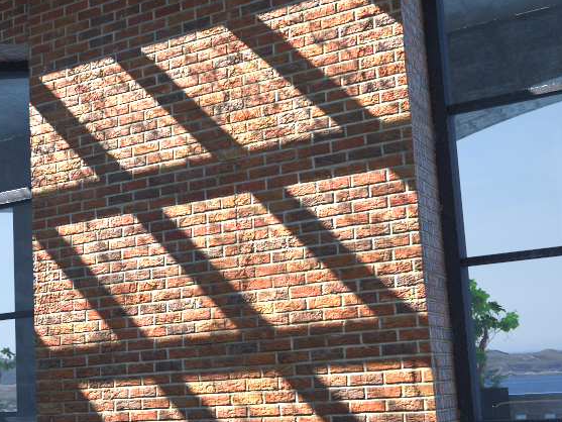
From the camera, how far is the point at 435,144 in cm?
482

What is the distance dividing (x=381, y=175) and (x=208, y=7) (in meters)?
1.46

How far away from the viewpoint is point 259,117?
15.9ft

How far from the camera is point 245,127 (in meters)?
4.87

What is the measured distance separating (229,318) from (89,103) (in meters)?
1.64

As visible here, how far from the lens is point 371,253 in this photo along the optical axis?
445 centimetres

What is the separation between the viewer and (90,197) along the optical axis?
527 cm

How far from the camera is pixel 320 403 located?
444cm

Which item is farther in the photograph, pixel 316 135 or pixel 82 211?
pixel 82 211

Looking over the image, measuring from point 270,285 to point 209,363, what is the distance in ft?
1.81

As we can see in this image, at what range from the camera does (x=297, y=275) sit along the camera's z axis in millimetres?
4608

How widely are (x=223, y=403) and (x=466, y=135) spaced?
1910 mm

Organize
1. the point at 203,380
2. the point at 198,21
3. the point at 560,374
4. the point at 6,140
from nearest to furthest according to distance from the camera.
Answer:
the point at 560,374 → the point at 203,380 → the point at 198,21 → the point at 6,140

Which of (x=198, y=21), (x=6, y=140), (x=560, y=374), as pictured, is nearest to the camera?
(x=560, y=374)

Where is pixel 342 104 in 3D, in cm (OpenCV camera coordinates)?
(31, -54, 465)

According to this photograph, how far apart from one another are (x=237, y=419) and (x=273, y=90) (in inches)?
69.1

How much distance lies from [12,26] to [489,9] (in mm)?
2990

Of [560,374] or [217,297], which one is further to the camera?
[217,297]

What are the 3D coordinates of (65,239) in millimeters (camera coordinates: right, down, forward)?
(-1300, 172, 5310)

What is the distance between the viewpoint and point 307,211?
4.64m

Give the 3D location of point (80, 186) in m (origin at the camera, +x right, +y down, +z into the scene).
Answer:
(-1.21, -0.15, 5.32)

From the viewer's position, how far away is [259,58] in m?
4.90
